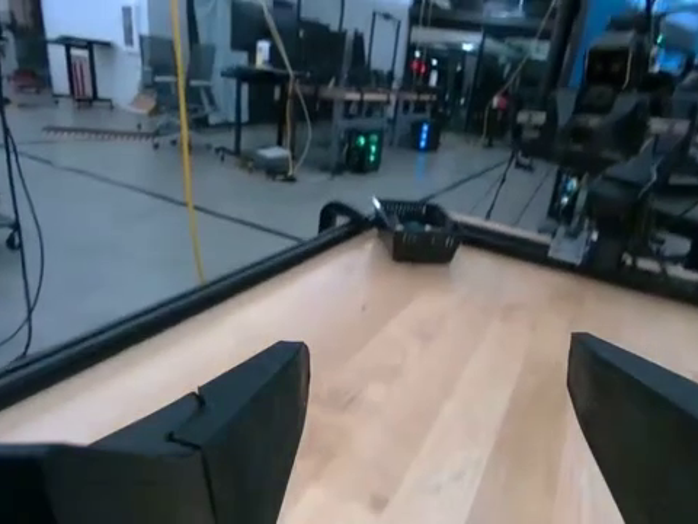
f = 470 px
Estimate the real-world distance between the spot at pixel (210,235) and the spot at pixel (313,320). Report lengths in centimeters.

267.8 cm

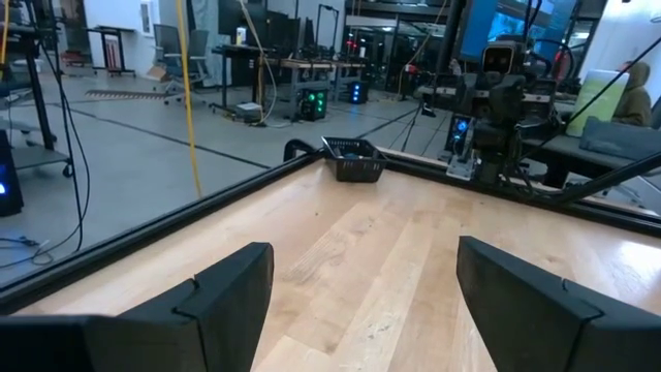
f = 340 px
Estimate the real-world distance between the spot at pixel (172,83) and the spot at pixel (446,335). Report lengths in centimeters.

614.7 cm

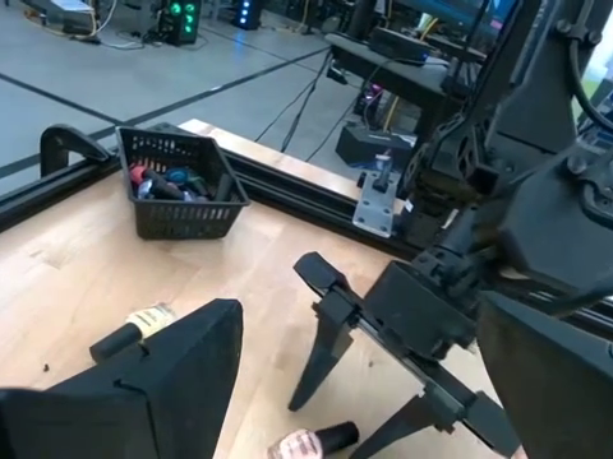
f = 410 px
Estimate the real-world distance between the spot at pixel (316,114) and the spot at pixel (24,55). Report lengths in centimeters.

218.9 cm

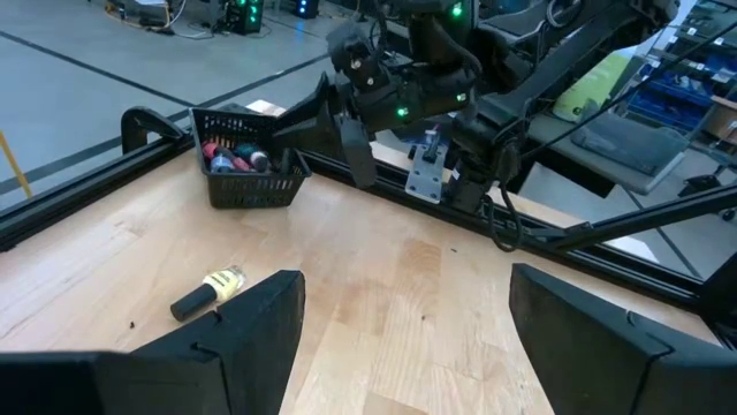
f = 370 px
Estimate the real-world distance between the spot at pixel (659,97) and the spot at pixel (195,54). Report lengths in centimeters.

490.8 cm

